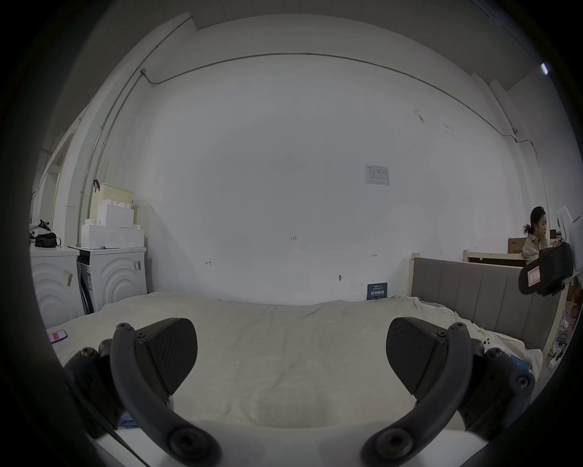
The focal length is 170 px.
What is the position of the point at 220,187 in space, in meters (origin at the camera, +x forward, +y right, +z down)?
(1.229, -0.552, -0.359)

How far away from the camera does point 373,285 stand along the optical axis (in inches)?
46.45

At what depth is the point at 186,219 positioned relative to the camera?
3.999 feet

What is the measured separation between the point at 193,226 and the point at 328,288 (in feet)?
3.691

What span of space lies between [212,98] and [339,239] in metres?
1.854

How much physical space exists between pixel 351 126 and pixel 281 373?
168.2 centimetres

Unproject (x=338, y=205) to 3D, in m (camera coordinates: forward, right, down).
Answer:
(1.215, 0.340, -0.210)

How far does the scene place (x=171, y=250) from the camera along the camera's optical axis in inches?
47.49

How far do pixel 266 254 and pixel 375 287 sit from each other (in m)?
0.862

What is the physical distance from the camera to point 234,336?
0.645m

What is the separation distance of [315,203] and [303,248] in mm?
337

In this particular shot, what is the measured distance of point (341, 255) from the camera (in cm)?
119.6

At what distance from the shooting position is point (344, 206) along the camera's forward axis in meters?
1.214

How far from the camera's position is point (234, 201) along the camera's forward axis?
122.2 centimetres

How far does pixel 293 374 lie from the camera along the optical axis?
43.1 centimetres

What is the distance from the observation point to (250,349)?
0.556 m

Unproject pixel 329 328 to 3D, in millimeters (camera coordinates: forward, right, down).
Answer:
(753, 183, 461)

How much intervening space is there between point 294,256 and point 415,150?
1487 mm
